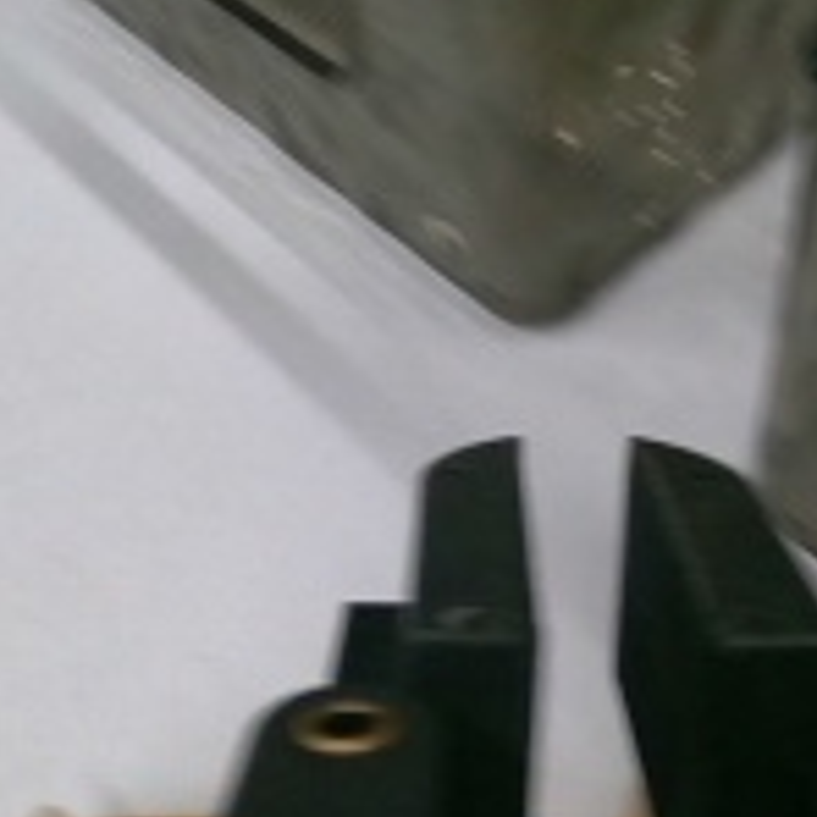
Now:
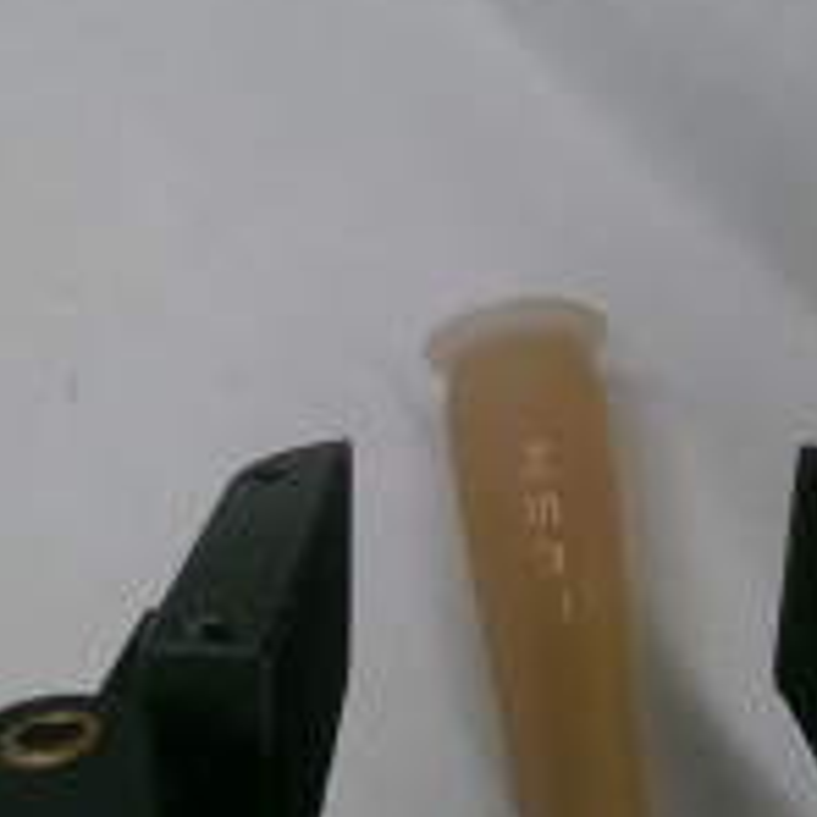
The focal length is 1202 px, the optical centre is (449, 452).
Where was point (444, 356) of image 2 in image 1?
hidden
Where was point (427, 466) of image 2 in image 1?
out of view
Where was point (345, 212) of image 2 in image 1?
[235, 648]
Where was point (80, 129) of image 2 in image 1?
out of view
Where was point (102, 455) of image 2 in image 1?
out of view
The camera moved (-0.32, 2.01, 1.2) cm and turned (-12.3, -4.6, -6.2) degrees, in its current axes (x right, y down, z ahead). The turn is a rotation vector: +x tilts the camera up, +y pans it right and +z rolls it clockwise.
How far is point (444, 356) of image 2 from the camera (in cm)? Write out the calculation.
Same point in image 1: hidden, so can't triangulate
Depth by eye ≈ 15.0 cm
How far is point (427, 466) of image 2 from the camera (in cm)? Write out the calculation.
Same point in image 1: out of view, so can't triangulate
Depth by eye ≈ 14.5 cm
